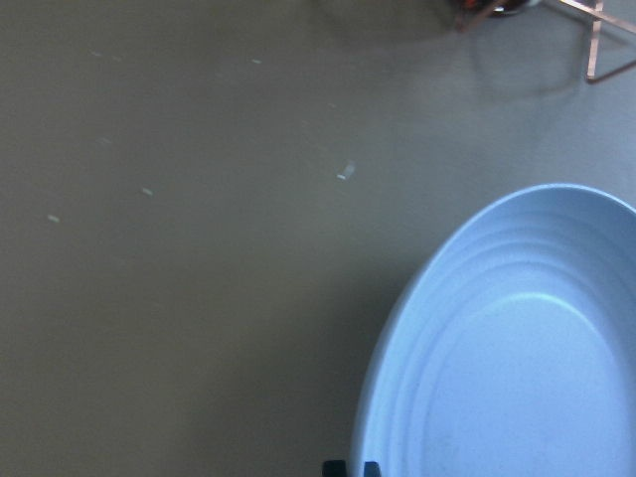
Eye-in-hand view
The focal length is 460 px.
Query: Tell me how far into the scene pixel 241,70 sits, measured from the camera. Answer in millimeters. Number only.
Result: 206
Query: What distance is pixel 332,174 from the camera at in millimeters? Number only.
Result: 214
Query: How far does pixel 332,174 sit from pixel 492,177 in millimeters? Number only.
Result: 86
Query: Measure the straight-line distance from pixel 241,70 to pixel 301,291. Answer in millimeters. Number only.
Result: 102
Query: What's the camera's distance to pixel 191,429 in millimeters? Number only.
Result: 189
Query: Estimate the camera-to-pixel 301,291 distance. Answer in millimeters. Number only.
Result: 206
